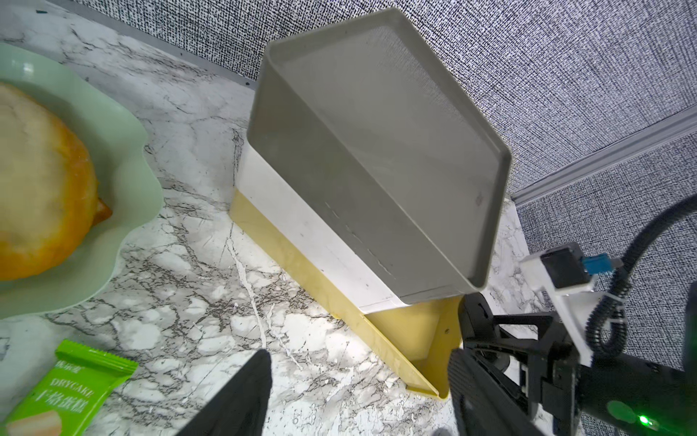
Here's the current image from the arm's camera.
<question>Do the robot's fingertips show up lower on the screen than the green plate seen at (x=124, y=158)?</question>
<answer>yes</answer>
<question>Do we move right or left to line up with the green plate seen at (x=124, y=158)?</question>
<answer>left</answer>
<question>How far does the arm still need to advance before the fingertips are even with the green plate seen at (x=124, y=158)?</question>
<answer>0.160 m</answer>
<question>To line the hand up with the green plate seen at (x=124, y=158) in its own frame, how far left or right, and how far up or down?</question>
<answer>left: 0.209 m, up: 0.034 m</answer>
